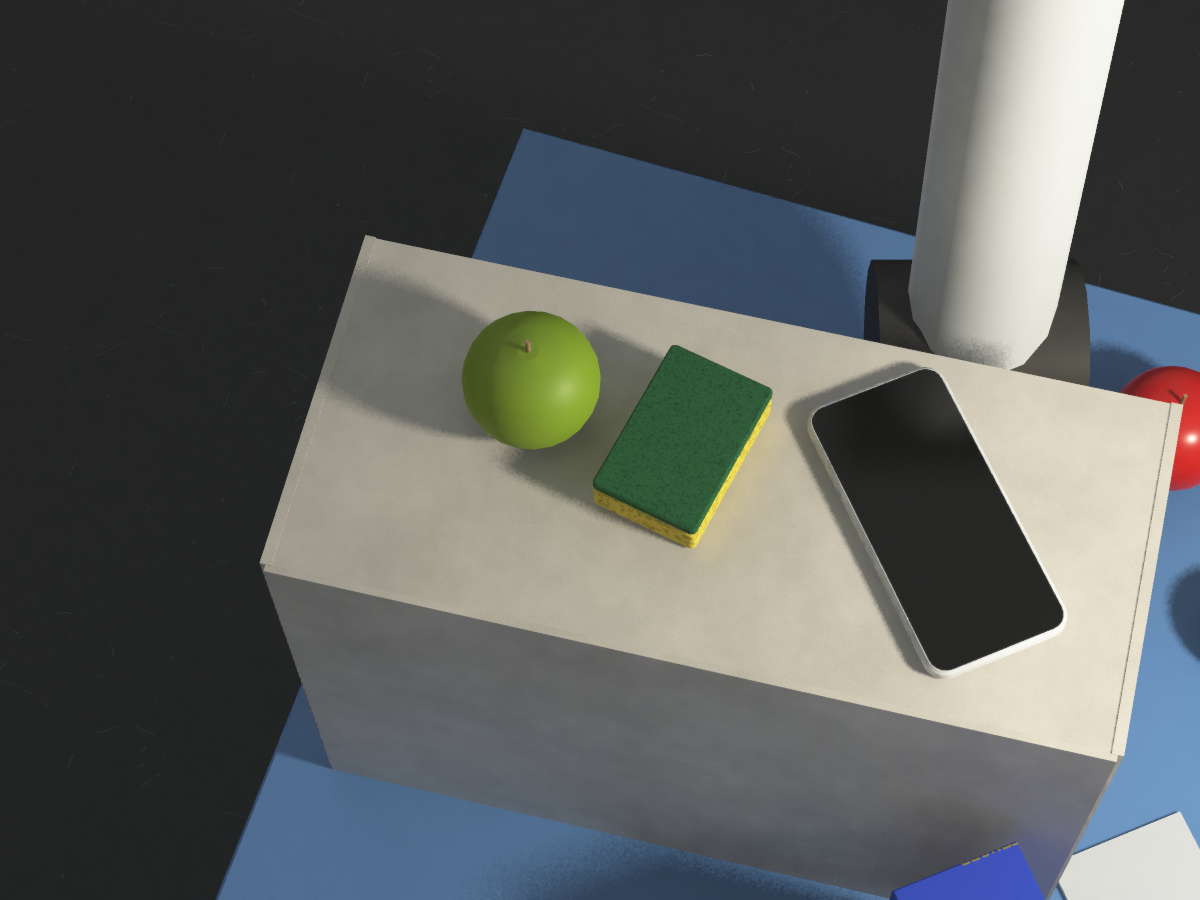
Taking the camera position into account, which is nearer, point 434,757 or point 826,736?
point 826,736

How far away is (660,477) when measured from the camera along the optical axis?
1290 mm

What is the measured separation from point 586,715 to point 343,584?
0.534 ft

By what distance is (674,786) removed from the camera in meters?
1.451

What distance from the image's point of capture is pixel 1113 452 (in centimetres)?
131.8

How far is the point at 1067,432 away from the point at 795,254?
437mm

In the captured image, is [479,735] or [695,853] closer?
[479,735]

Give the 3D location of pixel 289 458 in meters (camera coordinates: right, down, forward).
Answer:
(-0.292, 0.008, 2.470)

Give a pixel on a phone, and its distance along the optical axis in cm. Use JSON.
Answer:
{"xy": [936, 523], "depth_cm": 129.4}

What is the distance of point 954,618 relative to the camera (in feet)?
4.177

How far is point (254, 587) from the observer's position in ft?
7.925

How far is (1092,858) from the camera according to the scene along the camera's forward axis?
1.550 m

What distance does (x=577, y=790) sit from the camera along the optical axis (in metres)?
1.502

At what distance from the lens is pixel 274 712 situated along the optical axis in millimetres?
2364

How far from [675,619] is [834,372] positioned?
158 mm

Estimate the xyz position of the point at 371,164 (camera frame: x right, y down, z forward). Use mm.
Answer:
(-227, -283, 2604)

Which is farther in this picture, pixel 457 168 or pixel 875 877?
pixel 457 168

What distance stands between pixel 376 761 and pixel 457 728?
0.113 metres
